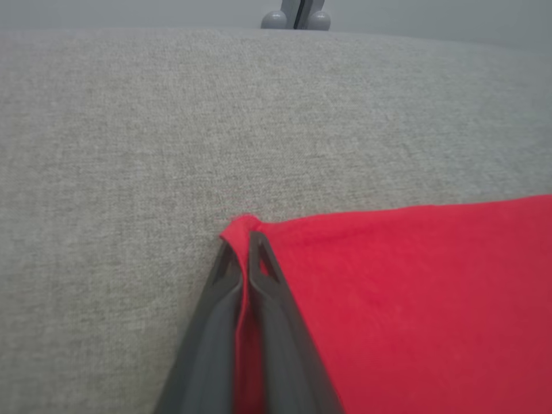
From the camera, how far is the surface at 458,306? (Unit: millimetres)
104 millimetres, roughly.
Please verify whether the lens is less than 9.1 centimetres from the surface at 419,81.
No.
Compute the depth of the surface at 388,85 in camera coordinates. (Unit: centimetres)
It's 17.6 centimetres away.
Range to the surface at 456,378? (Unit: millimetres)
Roughly 90 millimetres.
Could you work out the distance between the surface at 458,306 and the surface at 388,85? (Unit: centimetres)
Straight line: 13.1 centimetres.
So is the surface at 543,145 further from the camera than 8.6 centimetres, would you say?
Yes.
